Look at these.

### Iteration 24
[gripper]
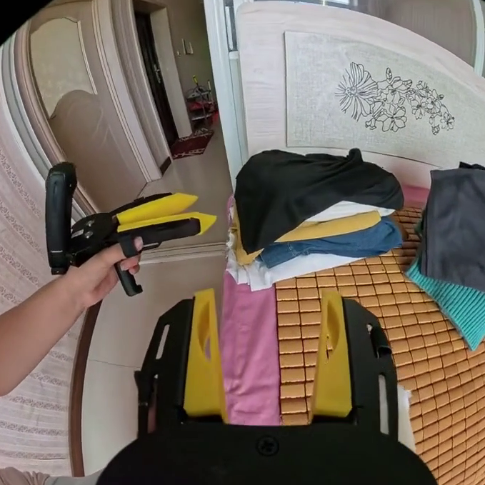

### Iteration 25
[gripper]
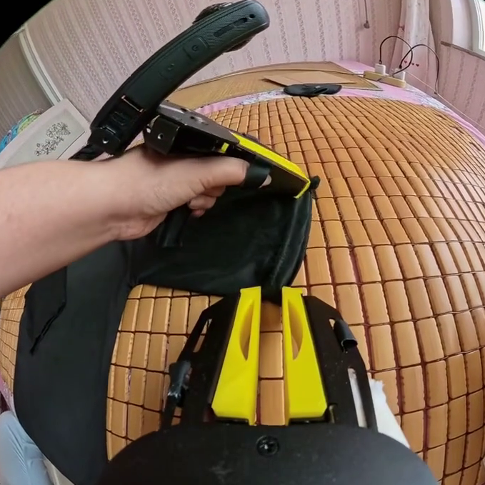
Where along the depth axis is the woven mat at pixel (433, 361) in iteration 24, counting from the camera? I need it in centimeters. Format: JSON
{"estimate_cm": 19.9}

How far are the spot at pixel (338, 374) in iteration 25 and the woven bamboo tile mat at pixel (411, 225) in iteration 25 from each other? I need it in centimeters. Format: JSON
{"estimate_cm": 21.3}

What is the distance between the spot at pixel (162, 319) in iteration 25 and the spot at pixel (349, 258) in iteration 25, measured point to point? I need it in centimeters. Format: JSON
{"estimate_cm": 20.4}

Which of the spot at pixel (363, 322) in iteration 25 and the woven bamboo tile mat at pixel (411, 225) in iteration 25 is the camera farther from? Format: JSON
{"estimate": "woven bamboo tile mat at pixel (411, 225) in iteration 25"}

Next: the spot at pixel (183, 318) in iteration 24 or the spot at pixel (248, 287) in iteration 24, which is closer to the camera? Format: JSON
{"estimate": "spot at pixel (183, 318) in iteration 24"}

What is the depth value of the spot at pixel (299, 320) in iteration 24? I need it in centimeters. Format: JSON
{"estimate_cm": 29.6}

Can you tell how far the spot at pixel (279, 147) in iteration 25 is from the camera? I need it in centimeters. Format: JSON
{"estimate_cm": 33.2}

